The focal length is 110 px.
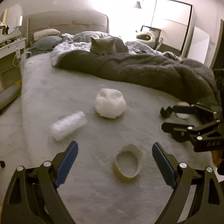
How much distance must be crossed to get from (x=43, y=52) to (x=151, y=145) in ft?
3.67

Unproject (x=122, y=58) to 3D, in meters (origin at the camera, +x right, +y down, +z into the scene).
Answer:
(0.041, -0.226, 0.403)

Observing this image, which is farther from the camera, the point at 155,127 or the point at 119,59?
the point at 119,59

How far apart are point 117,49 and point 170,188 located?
0.55m

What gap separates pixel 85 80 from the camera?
0.35 meters

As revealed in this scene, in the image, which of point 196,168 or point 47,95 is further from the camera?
point 47,95

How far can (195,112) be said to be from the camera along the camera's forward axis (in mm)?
170

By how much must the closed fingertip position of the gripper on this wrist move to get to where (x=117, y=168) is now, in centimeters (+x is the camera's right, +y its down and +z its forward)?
(0.4, 4.7, 1.3)

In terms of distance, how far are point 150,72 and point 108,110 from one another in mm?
228

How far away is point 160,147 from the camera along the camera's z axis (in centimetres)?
9.5

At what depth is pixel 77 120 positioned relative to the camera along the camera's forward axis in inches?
6.87

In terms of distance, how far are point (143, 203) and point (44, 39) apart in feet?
4.51

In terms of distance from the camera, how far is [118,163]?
0.15 m

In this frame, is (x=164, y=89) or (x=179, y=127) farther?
(x=164, y=89)

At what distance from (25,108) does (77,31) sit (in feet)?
5.49

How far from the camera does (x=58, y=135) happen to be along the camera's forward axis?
155mm

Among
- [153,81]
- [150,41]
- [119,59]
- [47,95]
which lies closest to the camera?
[47,95]

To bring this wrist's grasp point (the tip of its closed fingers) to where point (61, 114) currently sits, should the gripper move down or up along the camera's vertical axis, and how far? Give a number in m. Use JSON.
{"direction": "up", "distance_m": 0.033}

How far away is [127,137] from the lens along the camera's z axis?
0.20 metres

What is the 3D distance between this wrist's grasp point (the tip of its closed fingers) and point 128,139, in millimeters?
70

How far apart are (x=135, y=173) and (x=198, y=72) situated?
410mm

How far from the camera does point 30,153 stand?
148mm

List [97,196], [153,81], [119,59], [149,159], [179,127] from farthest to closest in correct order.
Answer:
[119,59]
[153,81]
[149,159]
[179,127]
[97,196]

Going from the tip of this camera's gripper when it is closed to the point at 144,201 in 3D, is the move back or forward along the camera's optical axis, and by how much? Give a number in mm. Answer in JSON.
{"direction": "back", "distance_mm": 22}

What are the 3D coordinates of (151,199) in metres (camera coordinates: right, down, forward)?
(0.057, 0.130, 0.109)

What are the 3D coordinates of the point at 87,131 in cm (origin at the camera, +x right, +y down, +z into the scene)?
(-4.7, 3.7, 19.6)

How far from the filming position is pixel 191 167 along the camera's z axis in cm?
14.7
